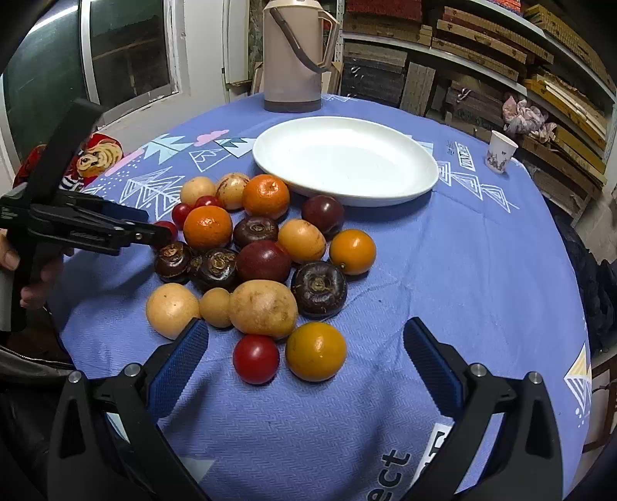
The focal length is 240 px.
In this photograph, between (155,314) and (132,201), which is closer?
(155,314)

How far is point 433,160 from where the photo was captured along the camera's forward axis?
0.933ft

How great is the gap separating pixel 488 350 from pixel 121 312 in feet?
1.062

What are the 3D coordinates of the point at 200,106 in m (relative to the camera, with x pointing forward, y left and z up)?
(1.224, 0.686, 0.963)

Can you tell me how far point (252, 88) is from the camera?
1373mm

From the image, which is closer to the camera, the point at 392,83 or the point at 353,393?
the point at 353,393

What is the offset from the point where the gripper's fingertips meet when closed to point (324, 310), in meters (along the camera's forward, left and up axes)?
(0.031, -0.013, -0.003)

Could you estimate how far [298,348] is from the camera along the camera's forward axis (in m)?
0.129

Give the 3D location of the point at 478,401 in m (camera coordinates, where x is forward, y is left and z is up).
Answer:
(0.047, -0.053, -0.045)

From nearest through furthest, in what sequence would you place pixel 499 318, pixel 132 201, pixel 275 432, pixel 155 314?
1. pixel 275 432
2. pixel 155 314
3. pixel 499 318
4. pixel 132 201

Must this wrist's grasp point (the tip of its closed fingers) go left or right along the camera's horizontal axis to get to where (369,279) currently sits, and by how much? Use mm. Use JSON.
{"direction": "right", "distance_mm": 53}

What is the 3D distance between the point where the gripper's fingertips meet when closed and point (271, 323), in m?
0.020

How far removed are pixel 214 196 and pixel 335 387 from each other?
0.222 m

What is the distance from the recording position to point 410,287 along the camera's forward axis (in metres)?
0.190

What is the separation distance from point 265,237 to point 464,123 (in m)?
1.435

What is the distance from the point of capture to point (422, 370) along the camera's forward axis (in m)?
0.085

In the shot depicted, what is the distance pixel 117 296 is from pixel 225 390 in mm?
142

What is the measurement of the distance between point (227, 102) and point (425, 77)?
1.319 m

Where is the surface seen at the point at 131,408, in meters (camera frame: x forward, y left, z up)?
(0.044, 0.051, -0.045)

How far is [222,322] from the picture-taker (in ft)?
0.502

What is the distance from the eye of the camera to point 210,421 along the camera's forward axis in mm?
115

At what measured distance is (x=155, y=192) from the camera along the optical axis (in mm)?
284

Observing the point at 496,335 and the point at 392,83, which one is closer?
the point at 496,335

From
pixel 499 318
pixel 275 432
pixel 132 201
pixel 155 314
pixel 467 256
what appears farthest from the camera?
pixel 132 201

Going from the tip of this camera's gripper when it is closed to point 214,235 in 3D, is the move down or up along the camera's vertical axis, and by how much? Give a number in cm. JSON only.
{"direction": "up", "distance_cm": 5.2}

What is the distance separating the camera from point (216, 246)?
7.58 inches

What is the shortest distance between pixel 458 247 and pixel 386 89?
138.0cm
